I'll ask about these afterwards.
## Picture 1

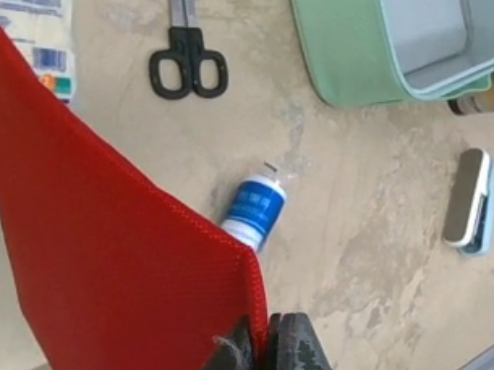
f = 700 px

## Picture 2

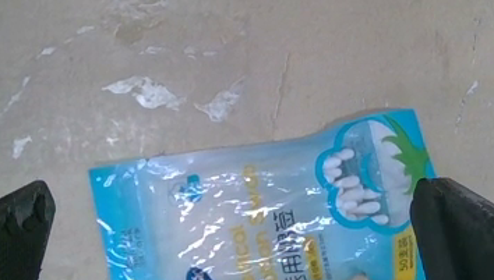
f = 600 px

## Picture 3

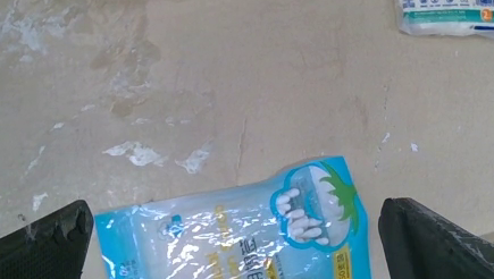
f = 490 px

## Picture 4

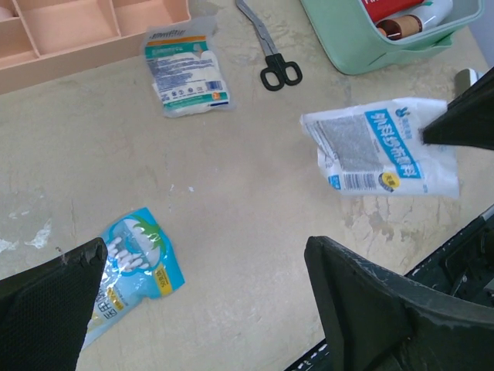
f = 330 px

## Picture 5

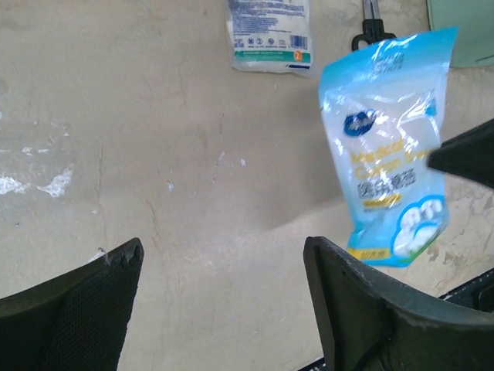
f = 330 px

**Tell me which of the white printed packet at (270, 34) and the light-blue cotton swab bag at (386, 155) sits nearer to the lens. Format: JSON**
{"answer": "light-blue cotton swab bag"}

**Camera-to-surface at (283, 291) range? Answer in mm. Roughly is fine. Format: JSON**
{"answer_mm": 339}

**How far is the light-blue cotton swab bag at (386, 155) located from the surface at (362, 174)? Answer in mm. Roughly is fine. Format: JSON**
{"answer_mm": 20}

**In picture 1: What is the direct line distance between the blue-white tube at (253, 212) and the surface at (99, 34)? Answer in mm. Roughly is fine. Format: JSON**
{"answer_mm": 149}

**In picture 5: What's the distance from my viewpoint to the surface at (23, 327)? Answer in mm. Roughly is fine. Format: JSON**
{"answer_mm": 68}

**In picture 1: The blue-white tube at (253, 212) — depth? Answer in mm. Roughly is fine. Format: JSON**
{"answer_mm": 475}

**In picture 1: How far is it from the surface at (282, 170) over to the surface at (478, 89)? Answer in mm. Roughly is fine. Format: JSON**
{"answer_mm": 219}

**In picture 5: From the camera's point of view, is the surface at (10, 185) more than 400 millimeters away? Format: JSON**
{"answer": false}

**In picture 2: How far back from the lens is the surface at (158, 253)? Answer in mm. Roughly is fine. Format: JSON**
{"answer_mm": 309}

